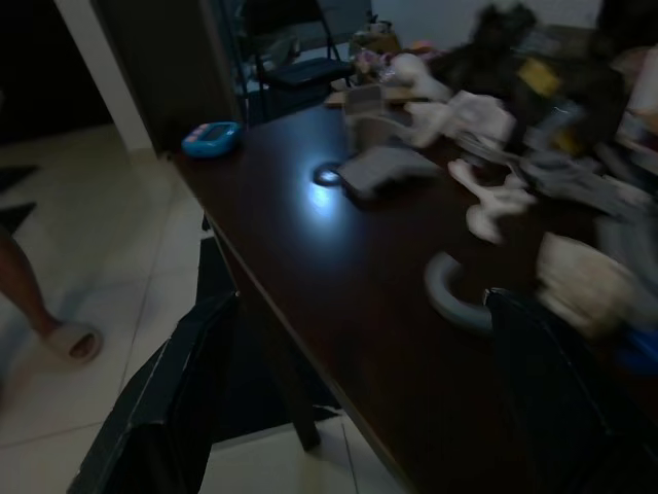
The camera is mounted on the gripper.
Determine whether point (650, 359) is positioned farther from the camera than point (220, 372). True or false?

True

Tell me how much more distant point (448, 107) is than point (381, 406). (Unit: cm) Round it.

Behind point (381, 406), at a greater camera distance, sits point (448, 107), by 31cm.

Which is closer to where the photo was taken from, point (238, 132) or point (519, 199)?

Of point (519, 199) and point (238, 132), the one nearer the lens is point (519, 199).

